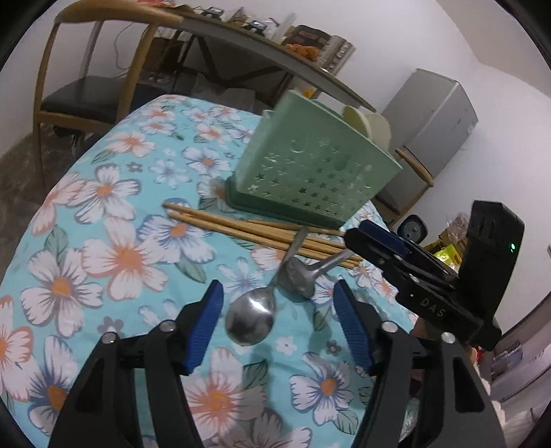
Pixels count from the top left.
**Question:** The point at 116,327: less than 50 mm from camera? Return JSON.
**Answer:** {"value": false}

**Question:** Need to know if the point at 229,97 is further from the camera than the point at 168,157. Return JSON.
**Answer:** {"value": true}

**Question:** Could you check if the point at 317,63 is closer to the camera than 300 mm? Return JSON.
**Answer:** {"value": false}

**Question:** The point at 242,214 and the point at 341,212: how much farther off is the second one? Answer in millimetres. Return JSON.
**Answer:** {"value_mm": 57}

